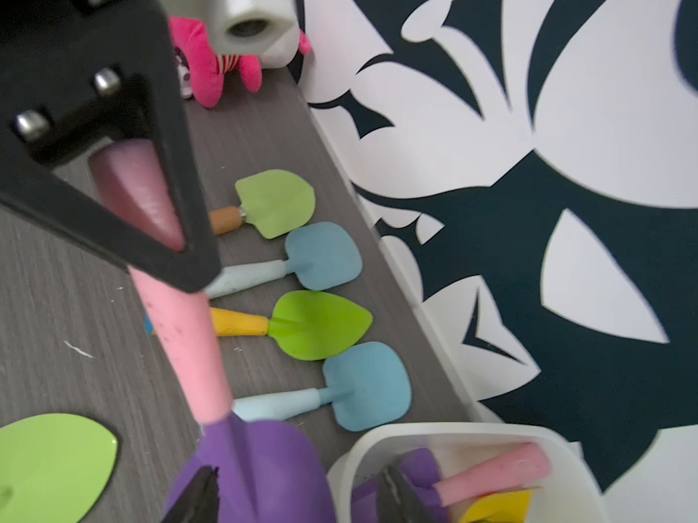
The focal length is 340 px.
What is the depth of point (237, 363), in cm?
29.8
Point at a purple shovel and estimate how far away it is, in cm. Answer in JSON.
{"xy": [255, 500], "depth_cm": 14.7}
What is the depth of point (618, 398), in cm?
28.3
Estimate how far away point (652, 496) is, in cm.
27.8
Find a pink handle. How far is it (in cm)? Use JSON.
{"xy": [522, 467], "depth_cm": 28.5}
